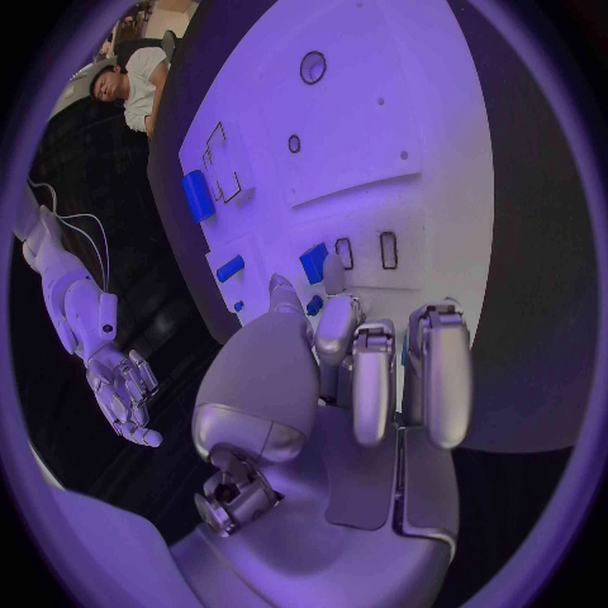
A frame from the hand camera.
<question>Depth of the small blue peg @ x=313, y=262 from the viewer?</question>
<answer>137 mm</answer>
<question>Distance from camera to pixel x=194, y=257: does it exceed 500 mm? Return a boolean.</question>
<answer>false</answer>
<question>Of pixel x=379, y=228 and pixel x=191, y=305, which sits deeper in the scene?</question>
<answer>pixel x=191, y=305</answer>
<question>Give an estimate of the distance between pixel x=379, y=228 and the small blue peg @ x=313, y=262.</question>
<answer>56 mm</answer>
